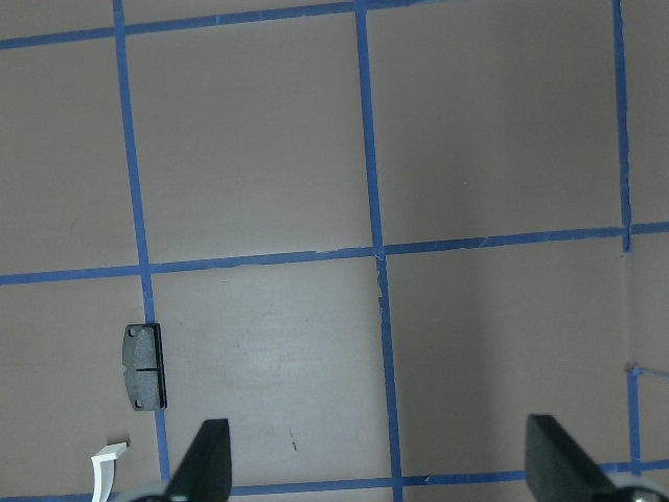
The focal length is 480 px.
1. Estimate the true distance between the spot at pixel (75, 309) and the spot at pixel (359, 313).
293 millimeters
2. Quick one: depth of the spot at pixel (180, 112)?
485 millimeters
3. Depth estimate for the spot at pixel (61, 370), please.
507 millimeters
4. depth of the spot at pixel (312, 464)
502 millimeters
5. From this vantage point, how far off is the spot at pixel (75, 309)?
502 millimeters
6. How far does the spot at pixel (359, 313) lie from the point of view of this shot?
490 millimeters
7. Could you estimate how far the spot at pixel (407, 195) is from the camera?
480 millimeters
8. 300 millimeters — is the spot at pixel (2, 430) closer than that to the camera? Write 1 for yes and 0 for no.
0
